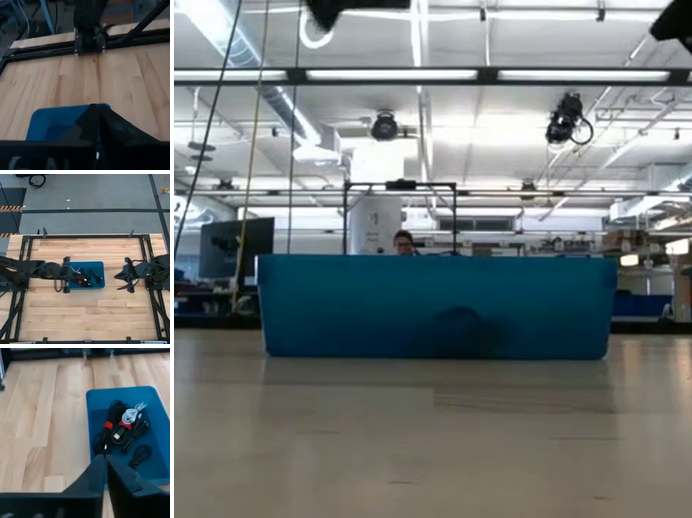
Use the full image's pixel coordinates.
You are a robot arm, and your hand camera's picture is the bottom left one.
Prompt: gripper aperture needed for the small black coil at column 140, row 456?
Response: 3.4 centimetres

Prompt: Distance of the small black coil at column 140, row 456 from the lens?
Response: 37.1 centimetres

